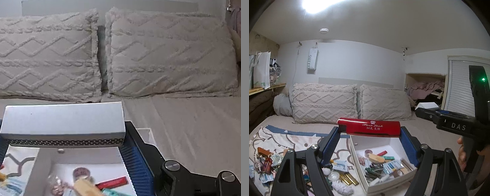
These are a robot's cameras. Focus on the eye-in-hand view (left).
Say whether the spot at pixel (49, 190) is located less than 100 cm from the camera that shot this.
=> yes
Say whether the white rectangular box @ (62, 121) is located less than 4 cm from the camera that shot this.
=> no
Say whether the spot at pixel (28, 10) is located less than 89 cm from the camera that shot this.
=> no
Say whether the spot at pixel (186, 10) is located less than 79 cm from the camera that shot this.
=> no
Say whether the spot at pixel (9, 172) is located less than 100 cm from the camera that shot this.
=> yes
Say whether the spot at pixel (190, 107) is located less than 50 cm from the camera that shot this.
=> no
